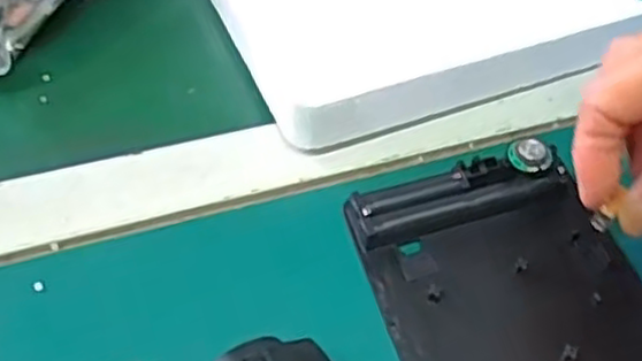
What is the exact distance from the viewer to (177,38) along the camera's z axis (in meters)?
0.43

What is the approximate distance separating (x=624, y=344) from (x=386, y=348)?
97 mm

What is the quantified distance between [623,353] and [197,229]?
0.614ft

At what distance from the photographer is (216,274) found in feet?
1.12

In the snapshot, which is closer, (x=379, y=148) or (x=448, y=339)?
(x=448, y=339)

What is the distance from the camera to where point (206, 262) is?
346 mm

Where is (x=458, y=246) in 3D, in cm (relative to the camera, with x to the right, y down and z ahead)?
(5.9, 2.8, 33.7)

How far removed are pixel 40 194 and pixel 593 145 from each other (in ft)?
0.78

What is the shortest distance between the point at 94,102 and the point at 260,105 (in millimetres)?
82

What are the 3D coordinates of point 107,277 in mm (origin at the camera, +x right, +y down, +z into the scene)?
(-85, 39, 340)

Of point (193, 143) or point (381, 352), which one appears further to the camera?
point (193, 143)

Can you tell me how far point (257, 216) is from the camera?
359 mm

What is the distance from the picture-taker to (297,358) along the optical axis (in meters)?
0.29

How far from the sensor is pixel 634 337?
316mm

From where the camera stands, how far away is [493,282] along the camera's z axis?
0.33 meters

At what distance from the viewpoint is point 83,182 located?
370mm

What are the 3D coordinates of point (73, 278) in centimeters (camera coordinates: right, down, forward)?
(-9.8, 3.9, 33.9)

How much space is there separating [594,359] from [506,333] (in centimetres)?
3.6

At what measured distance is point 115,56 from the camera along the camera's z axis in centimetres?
42.7

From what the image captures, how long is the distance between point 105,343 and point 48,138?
11.3 centimetres

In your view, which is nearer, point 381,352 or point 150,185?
point 381,352
